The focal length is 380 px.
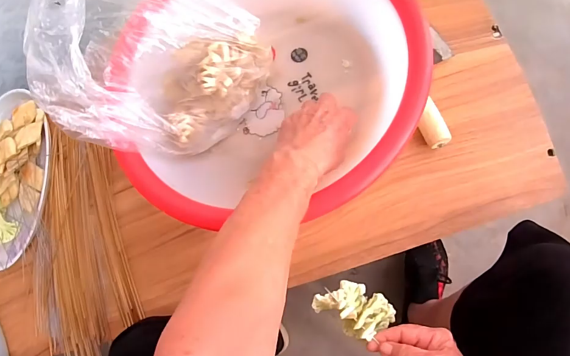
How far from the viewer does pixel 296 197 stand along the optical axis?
12.52 inches

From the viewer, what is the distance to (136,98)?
0.414m

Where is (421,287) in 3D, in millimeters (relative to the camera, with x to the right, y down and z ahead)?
(246, 193, 621)

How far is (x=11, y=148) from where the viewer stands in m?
0.505

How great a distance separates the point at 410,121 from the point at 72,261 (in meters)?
0.528

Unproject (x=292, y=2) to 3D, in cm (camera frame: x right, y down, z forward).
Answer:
(0.6, -24.8, 48.4)

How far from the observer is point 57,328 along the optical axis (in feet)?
1.736

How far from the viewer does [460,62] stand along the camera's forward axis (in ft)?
1.447

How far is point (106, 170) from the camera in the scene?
0.540m

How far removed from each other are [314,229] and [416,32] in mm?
262

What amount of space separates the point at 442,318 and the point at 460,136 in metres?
0.267

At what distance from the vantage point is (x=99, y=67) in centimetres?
39.5

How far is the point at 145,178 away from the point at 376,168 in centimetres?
24.6

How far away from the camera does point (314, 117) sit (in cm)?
37.7

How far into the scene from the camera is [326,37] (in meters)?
0.483

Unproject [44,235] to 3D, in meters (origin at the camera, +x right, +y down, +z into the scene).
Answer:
(-0.420, 0.080, 0.547)
